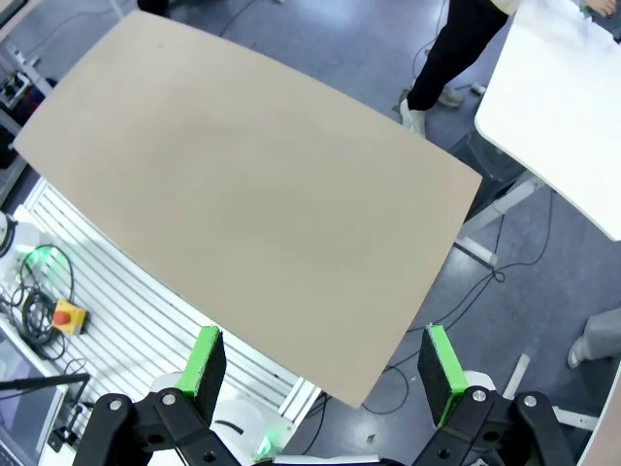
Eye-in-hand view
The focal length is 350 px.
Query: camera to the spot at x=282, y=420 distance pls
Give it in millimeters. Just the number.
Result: 739
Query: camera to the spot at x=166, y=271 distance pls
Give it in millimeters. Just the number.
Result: 692
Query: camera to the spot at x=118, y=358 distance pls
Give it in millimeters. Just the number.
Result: 771
